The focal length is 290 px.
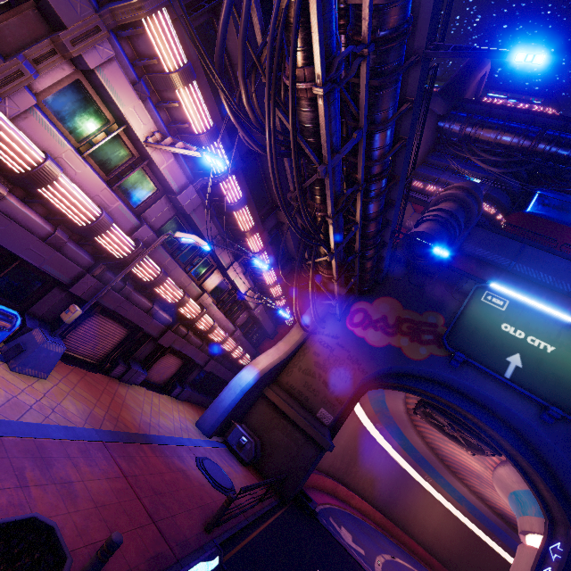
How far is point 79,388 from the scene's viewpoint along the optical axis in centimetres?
965

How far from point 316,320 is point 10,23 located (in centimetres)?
1672

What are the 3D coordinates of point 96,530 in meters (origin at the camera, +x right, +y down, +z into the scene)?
(-3.66, 4.75, 5.54)

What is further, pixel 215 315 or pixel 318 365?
pixel 318 365

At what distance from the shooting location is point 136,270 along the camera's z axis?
10328 mm

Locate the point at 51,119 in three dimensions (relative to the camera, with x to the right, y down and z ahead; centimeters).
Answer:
(-607, -429, 740)

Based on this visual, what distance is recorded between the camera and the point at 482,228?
24.4 metres

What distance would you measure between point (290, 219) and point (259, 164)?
485 centimetres

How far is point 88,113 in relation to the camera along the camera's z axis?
8.05 m

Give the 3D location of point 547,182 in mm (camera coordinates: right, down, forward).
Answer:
(32016, -12599, 34906)

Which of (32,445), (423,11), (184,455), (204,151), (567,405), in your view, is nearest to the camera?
(32,445)

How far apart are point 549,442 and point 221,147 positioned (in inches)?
876

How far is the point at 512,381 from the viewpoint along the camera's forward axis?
54.4 ft

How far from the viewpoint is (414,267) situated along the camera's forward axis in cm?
2202

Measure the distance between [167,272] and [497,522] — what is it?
56.8 metres

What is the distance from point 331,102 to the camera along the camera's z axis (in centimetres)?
861

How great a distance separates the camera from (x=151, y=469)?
8711 millimetres

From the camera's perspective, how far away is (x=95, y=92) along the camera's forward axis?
779 cm

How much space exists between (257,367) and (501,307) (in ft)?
53.7

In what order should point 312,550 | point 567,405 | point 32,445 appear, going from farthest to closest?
point 567,405
point 312,550
point 32,445

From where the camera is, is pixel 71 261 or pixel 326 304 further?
pixel 326 304

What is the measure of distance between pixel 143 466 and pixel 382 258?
16.7m

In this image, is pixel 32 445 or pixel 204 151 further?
pixel 204 151
